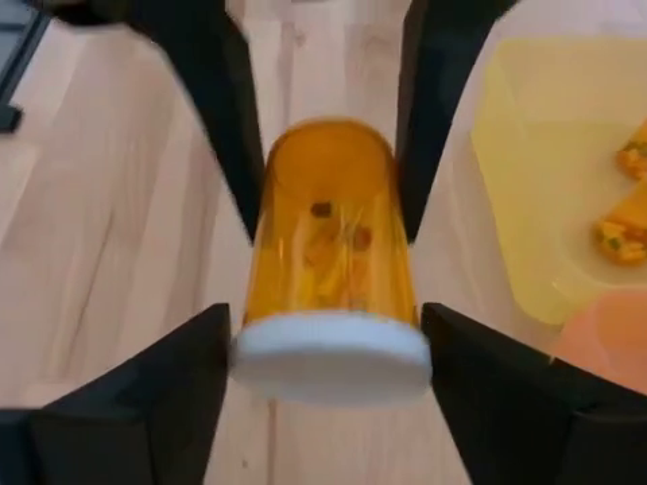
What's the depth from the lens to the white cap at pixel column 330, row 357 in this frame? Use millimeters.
approx. 90 millimeters
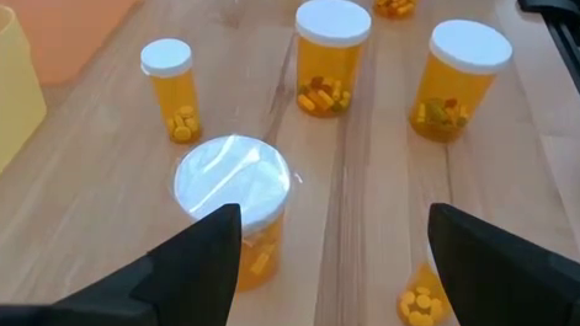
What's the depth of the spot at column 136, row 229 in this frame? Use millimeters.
approx. 212 millimeters
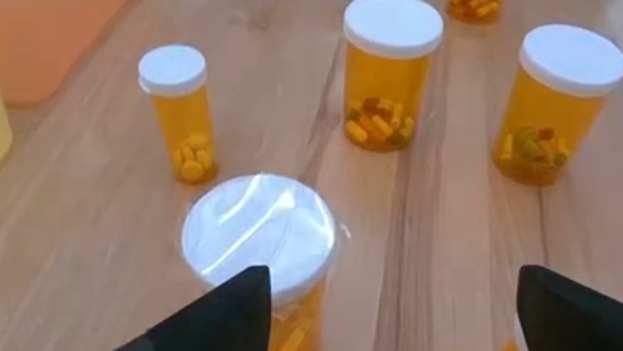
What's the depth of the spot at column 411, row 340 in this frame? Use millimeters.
approx. 199 millimeters
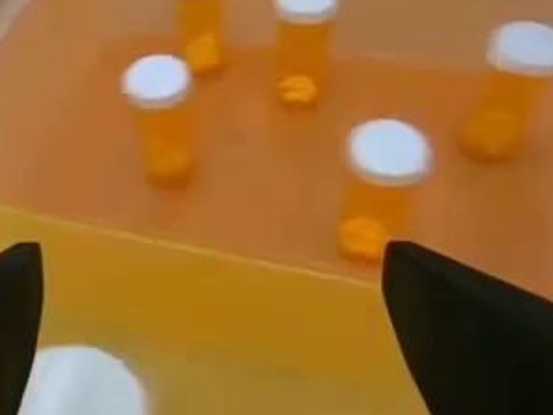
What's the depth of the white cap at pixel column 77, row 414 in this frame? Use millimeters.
approx. 156 millimeters
